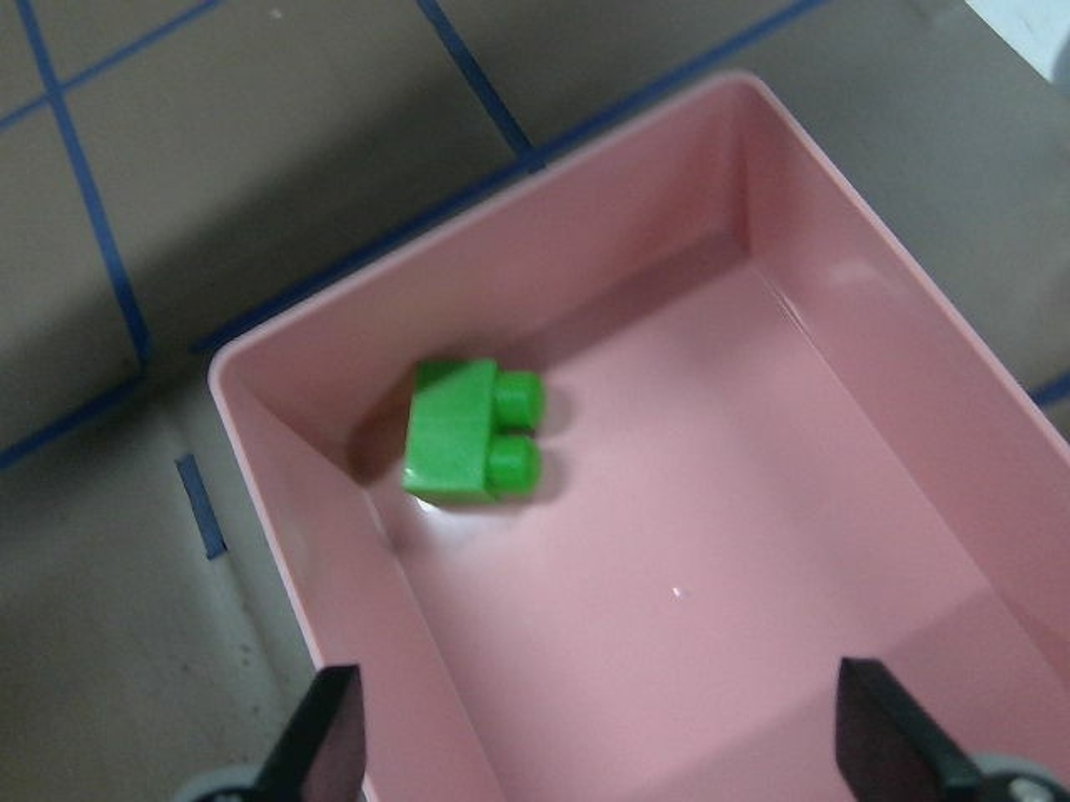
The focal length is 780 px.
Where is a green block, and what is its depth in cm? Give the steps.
Pixel: (470, 451)
Endpoints: (469, 501), (479, 359)
Apparent span = sqrt((479 - 469)^2 + (501 - 359)^2) = 142 px
Actual span: about 6.5 cm
Depth = focal length * actual span / apparent span = 780 * 6.5 / 142 = 35.7 cm
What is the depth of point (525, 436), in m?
0.374
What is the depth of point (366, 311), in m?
0.319
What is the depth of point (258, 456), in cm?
29.8
